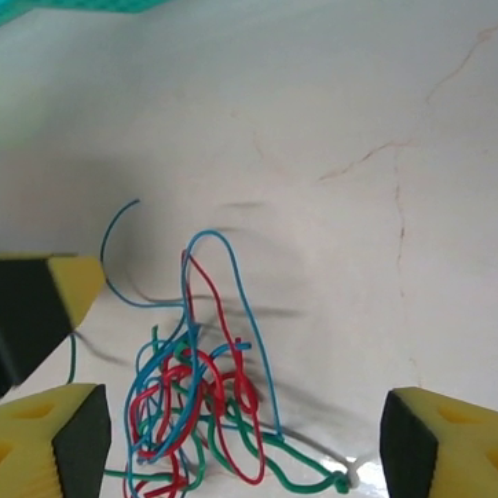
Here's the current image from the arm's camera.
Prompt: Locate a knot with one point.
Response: (193, 403)

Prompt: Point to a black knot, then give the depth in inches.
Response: No black knot in view

